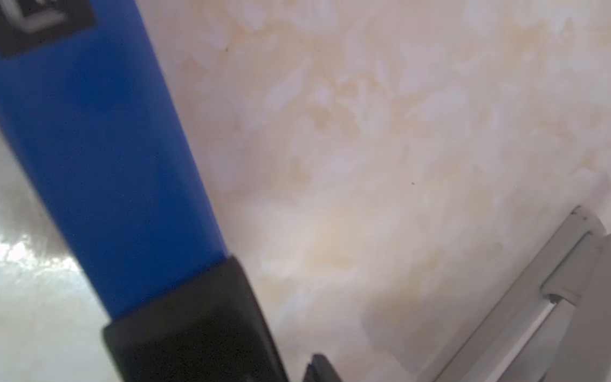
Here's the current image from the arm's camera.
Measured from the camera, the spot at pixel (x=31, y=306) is 4 in away.
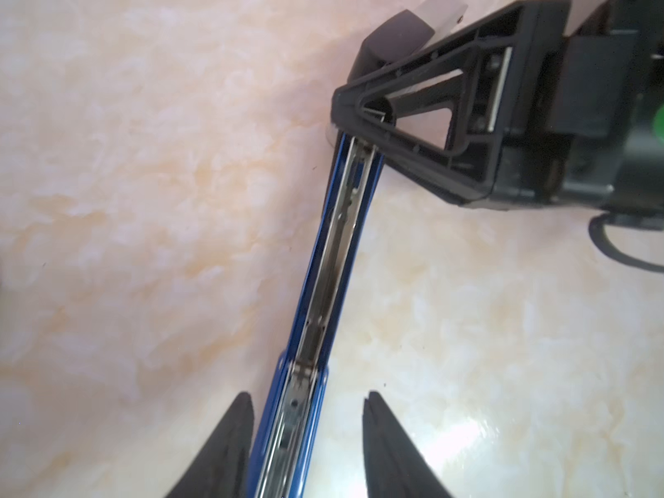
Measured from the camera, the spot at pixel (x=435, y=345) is 8 in away.
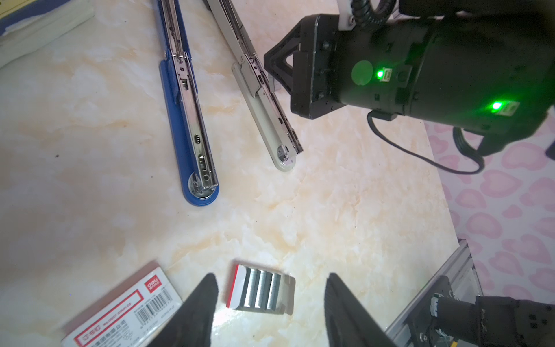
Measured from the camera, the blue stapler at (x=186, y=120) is 8 in away.
